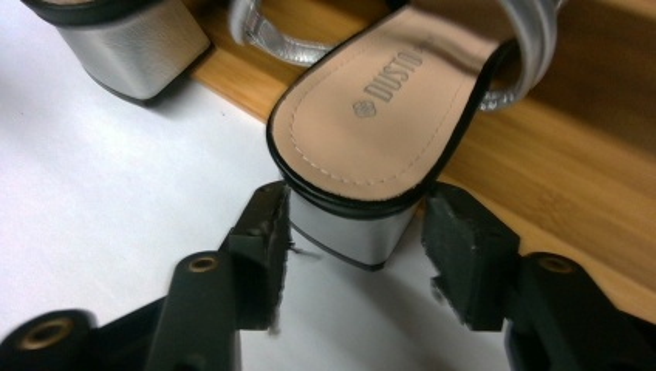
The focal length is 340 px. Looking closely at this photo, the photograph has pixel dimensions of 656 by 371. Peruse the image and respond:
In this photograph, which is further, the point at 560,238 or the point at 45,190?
the point at 45,190

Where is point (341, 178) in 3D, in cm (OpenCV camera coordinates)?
(0.4, -0.2, 8.9)

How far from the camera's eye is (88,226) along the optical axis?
0.508ft

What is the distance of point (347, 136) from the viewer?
0.315 ft

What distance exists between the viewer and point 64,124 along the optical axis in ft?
0.58

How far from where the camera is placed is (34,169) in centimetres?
16.8

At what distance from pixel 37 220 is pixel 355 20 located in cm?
19.1

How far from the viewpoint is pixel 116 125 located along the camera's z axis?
0.18 metres

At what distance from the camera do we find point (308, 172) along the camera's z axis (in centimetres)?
9.0

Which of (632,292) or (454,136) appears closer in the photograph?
(454,136)

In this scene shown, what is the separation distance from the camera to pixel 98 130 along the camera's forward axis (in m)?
0.17

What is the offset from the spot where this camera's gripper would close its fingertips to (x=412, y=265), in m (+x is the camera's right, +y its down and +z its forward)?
(0.027, 0.027, 0.029)

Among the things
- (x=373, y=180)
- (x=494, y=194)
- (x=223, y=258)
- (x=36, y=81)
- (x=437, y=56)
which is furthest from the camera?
(x=36, y=81)

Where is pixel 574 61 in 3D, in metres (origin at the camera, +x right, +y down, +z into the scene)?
(0.129, -0.065, 0.175)

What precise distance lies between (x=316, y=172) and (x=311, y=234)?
0.123 feet

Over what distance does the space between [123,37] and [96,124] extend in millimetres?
57

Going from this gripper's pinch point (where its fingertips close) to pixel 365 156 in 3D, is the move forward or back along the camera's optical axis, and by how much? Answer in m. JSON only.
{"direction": "back", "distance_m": 0.020}

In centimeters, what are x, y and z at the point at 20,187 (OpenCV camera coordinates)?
(-15.1, 0.1, 16.4)

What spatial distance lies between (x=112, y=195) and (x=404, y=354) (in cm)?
14.9

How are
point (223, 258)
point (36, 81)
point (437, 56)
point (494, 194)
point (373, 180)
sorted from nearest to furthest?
point (223, 258) → point (373, 180) → point (437, 56) → point (494, 194) → point (36, 81)

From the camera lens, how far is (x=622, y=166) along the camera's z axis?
0.15 m

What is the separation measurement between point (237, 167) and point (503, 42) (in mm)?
126

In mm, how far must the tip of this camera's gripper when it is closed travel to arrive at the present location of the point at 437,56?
64

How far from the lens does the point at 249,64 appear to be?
0.18 meters

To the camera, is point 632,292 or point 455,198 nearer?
point 455,198

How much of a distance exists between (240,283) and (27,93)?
0.20 m

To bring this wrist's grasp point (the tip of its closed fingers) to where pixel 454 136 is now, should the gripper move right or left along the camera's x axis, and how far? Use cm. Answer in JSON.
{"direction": "right", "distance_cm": 2.8}
